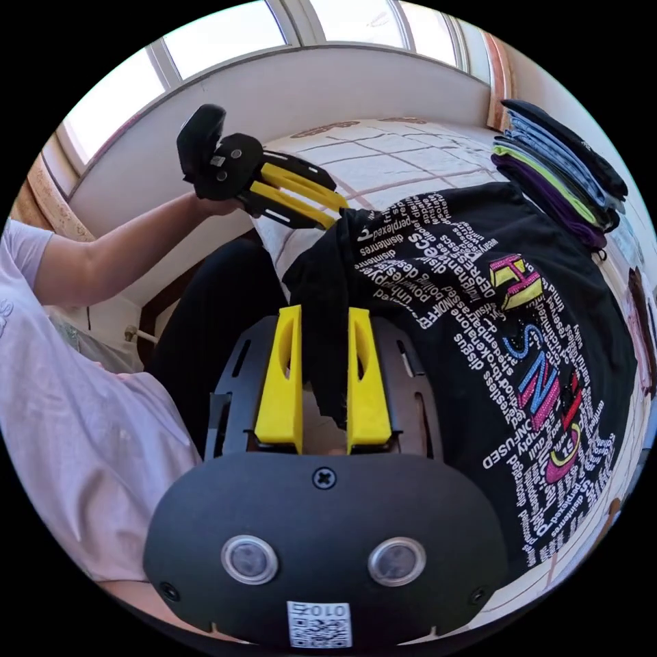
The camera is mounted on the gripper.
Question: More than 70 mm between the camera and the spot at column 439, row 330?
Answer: Yep

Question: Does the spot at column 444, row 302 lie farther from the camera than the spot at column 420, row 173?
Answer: Nope

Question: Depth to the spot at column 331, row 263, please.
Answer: 160 mm or so.

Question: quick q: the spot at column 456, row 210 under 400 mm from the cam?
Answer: Yep

